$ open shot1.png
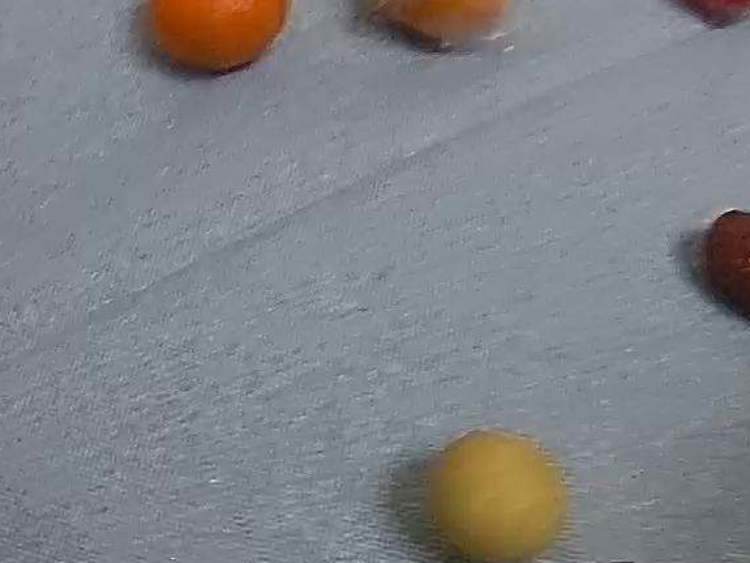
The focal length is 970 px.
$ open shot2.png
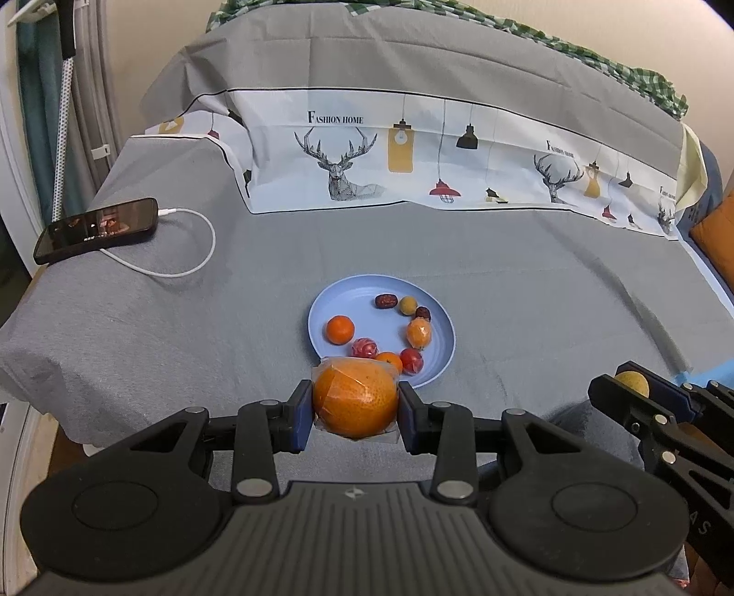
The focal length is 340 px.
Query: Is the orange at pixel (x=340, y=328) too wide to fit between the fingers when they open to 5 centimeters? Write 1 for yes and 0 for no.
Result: 0
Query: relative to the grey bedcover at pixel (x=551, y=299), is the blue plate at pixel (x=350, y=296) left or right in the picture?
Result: Left
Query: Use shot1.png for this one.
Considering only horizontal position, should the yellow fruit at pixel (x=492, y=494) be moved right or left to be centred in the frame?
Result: Left
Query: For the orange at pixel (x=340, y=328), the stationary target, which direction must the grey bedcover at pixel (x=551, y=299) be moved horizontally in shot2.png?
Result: Left
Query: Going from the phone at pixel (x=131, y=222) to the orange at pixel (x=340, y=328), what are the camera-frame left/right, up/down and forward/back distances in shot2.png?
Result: Right 23.0 centimeters; down 12.1 centimeters; forward 12.2 centimeters
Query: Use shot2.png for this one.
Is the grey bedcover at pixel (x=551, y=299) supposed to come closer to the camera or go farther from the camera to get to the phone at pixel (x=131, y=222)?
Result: Closer
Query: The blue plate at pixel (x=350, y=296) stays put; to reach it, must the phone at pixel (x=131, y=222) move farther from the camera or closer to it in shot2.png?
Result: Farther
